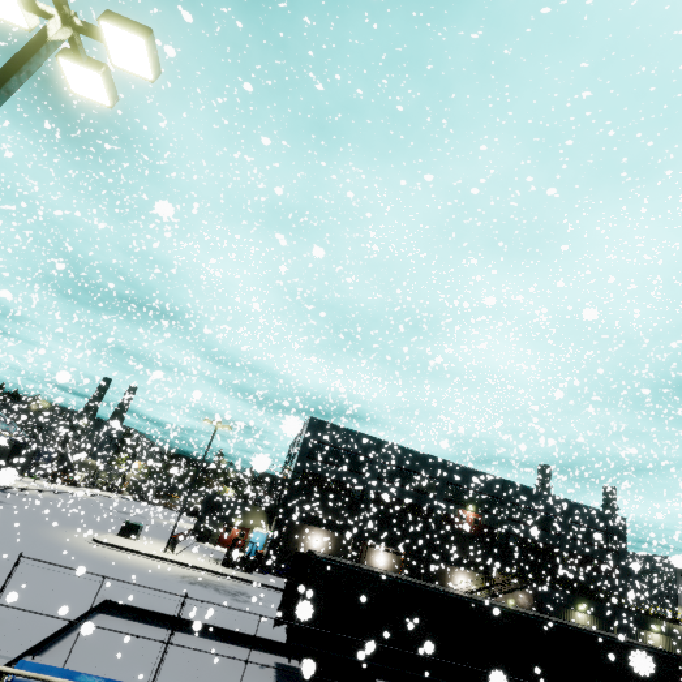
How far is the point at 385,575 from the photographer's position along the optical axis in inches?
611

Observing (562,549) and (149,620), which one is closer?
(149,620)

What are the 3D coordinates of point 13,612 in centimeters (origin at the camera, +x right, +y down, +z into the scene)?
(-959, 804, 1308)

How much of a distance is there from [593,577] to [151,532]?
48.3m

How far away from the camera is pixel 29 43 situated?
5.77 metres

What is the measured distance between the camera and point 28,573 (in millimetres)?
17442

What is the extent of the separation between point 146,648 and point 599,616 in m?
40.8

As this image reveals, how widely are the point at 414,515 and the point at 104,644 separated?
1416 inches

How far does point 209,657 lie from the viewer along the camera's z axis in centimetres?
1492

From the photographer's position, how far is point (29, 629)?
12164mm

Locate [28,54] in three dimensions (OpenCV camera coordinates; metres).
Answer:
(-4.03, -3.72, 5.71)

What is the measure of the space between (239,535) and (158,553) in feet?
62.6

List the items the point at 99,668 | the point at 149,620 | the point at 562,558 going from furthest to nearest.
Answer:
the point at 562,558 > the point at 149,620 > the point at 99,668

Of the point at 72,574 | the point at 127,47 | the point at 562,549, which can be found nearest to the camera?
the point at 127,47

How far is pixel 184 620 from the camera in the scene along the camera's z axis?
55.6 ft

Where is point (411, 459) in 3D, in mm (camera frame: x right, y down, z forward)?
(8251, 13546, 46991)

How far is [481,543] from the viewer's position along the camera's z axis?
147ft

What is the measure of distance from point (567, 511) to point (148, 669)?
49.7 m

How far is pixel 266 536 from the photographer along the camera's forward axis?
48546 mm

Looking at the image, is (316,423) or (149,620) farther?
(316,423)

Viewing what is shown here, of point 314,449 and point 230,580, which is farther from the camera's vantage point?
point 314,449

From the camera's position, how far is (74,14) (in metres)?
6.12

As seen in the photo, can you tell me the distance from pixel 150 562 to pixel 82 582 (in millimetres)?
10915
